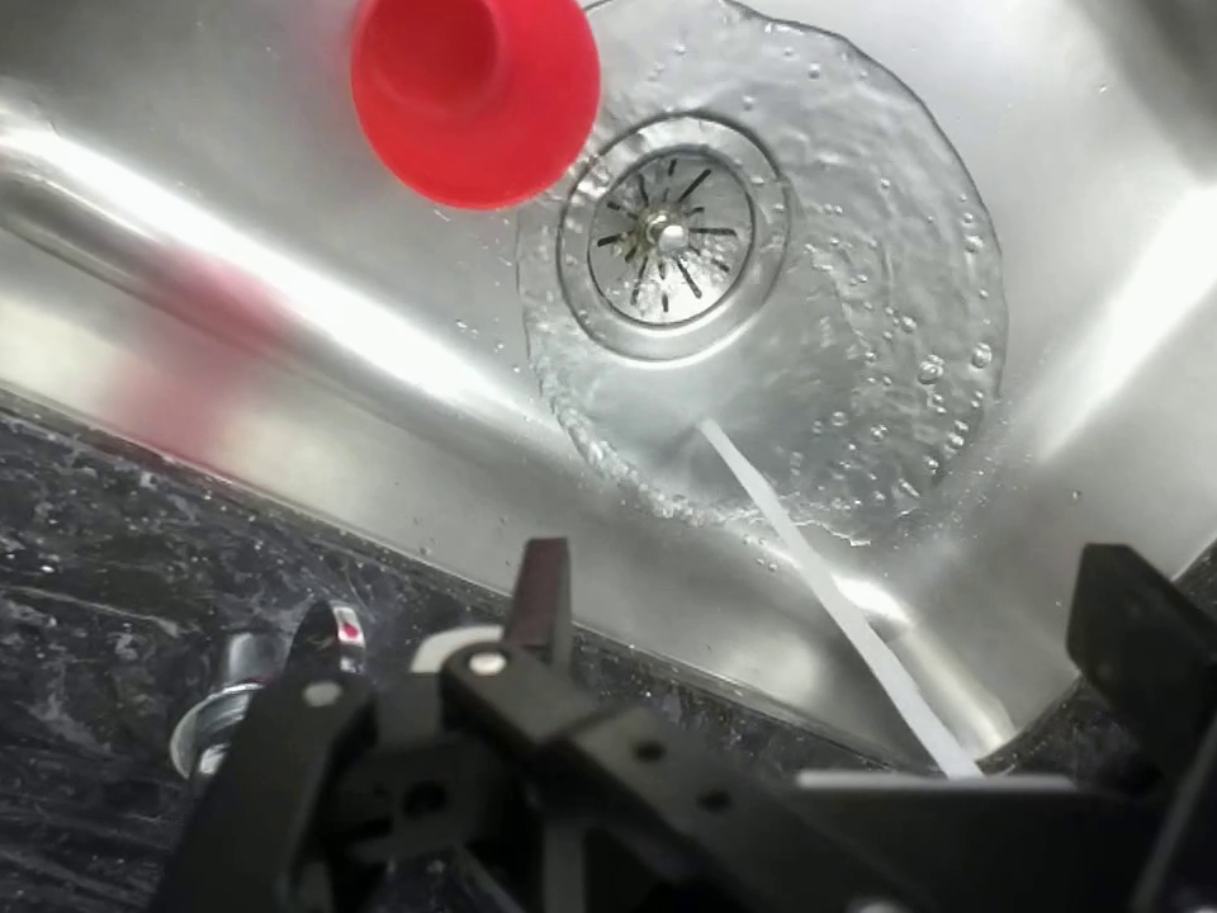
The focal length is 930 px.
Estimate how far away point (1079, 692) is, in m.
0.484
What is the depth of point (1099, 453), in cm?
53.0
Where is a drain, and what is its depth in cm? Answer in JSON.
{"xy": [672, 249], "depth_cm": 42.1}
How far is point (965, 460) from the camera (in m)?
0.544
